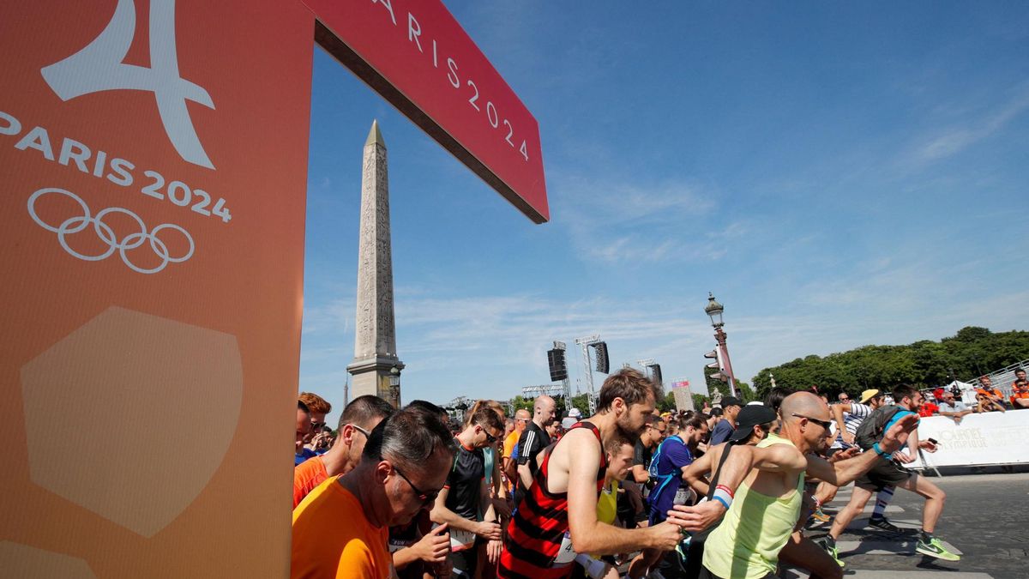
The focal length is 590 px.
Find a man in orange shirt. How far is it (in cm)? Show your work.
Position in the image: (372, 500)
Edges: (294, 578), (441, 421)
Apparent size = sqrt((441 - 294)**2 + (578 - 421)**2) = 215 px
Actual size ~ 56.7 cm
Distance = focal length * actual size / apparent size = 590 * 56.7 / 215 = 155.6 cm
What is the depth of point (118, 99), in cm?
117.9
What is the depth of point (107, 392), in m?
1.08
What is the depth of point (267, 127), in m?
1.41
